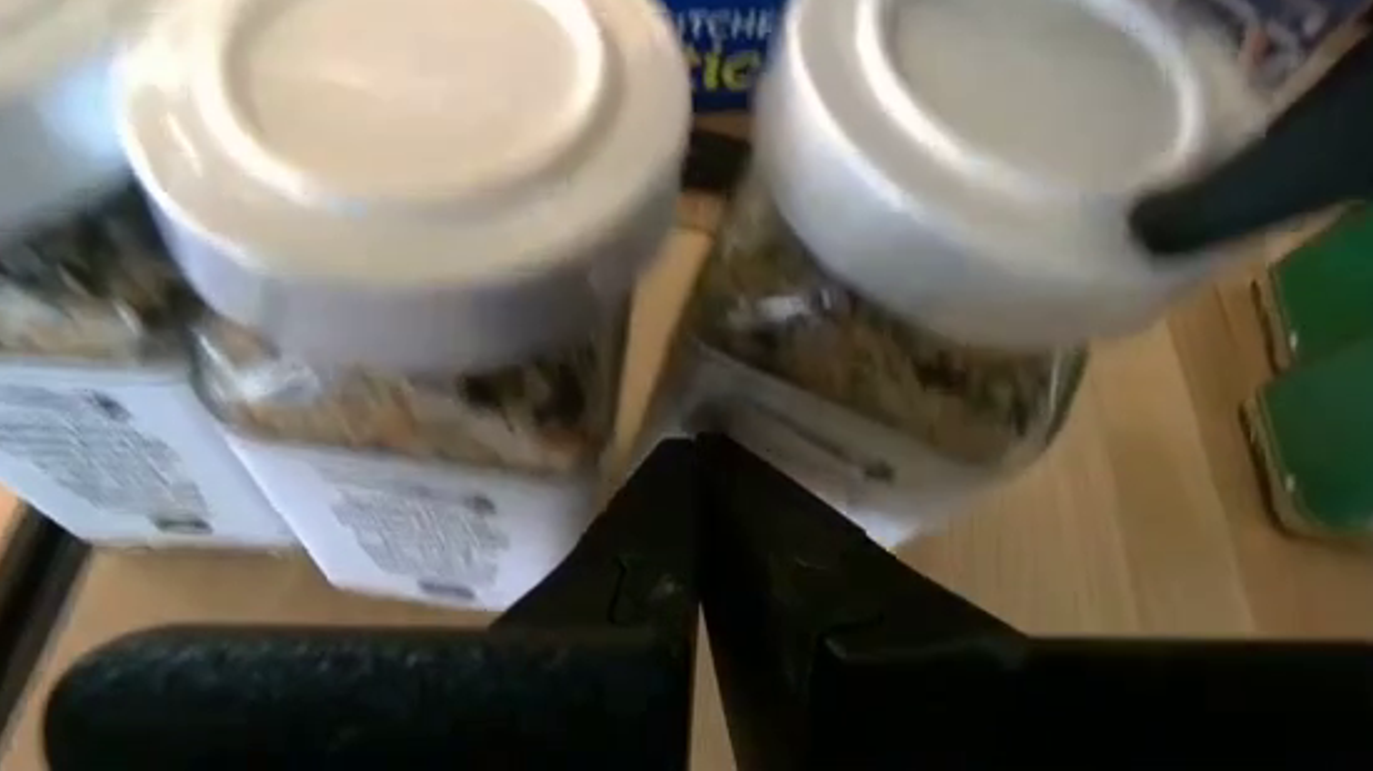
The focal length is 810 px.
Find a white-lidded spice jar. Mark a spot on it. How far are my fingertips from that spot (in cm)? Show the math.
Where the fingertips would meet: pixel (686, 470), depth ≈ 11.0 cm
White-lidded spice jar: pixel (403, 73), depth ≈ 6.4 cm
Forward = object depth - fingertip depth = 6.4 - 11.0 = -4.6 cm
Right of the fingertips ≈ -2.7 cm
Down from the fingertips ≈ -3.9 cm
Straight-line distance = √(forward² + right² + down²) = √((-4.6)² + (-2.7)² + (-3.9)²) = 6.6 cm
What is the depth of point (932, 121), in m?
0.070
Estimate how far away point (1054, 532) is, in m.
0.212
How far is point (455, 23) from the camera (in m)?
0.067
